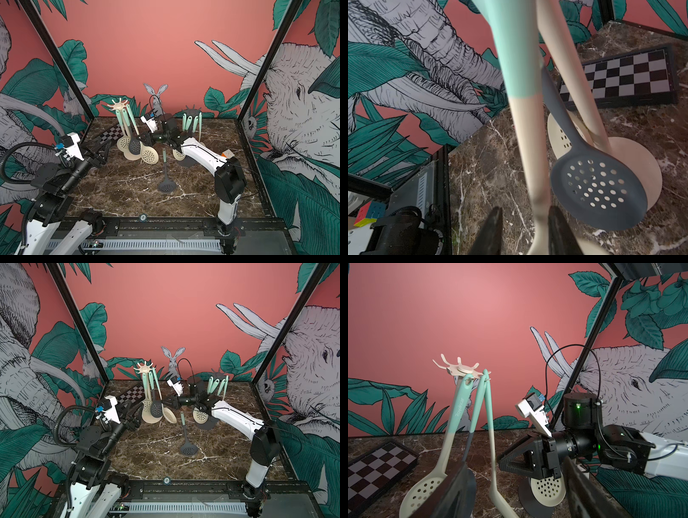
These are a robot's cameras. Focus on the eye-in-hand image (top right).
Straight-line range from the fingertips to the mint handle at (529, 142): 4.3cm.
